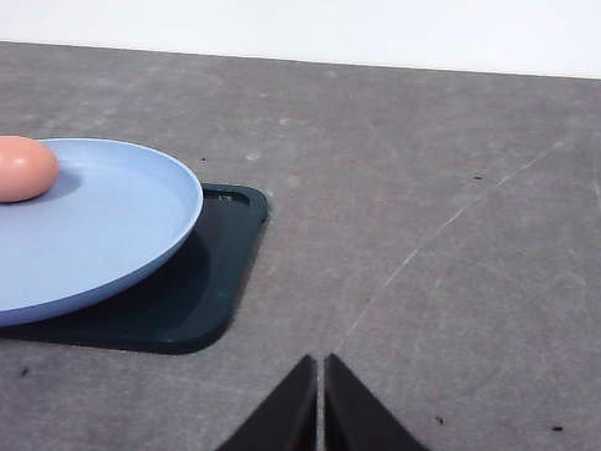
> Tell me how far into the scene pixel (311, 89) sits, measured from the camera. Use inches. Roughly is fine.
25
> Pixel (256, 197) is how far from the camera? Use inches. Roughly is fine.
16
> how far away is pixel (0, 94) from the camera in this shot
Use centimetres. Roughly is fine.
58
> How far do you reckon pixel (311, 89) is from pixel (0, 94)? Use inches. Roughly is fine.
12
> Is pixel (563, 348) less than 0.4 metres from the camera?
Yep.
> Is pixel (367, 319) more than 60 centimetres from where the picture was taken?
Nope.
